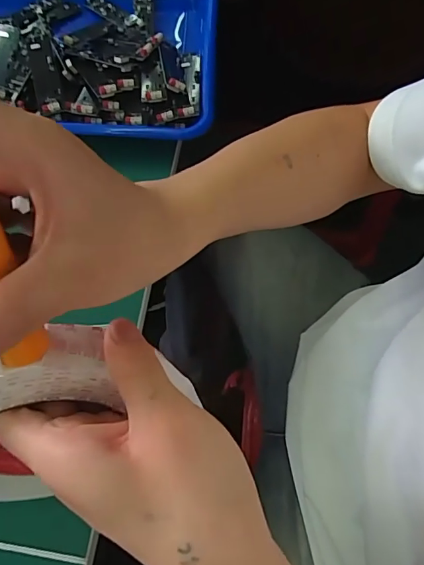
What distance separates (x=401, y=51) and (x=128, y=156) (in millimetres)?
605

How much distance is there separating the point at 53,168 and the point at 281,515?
0.44m

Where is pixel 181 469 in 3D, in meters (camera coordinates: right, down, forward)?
(-0.012, 0.069, 0.170)

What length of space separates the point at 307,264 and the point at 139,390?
43.4 cm

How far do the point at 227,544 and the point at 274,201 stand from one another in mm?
208

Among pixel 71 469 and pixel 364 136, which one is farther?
pixel 364 136

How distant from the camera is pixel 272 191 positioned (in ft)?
0.97

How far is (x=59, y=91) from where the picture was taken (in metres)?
0.39

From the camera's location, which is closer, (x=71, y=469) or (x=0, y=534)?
(x=71, y=469)

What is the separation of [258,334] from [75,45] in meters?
0.39

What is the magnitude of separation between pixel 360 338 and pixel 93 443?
344 mm

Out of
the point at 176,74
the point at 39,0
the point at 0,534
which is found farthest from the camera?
the point at 39,0

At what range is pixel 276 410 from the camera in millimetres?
529

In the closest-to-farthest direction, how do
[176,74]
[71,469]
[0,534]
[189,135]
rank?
[71,469]
[0,534]
[189,135]
[176,74]

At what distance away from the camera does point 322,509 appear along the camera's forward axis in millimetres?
410

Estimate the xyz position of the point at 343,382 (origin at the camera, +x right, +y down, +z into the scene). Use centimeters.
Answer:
(12.8, 9.7, 44.9)

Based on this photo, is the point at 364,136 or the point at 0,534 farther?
the point at 364,136

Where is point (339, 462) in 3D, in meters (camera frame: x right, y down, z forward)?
(0.114, 0.162, 0.421)

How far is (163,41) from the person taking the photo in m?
0.43

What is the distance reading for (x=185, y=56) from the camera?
441 mm

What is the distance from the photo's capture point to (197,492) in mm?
167

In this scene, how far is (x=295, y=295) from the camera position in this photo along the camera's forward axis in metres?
0.57

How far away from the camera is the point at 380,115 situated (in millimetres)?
333
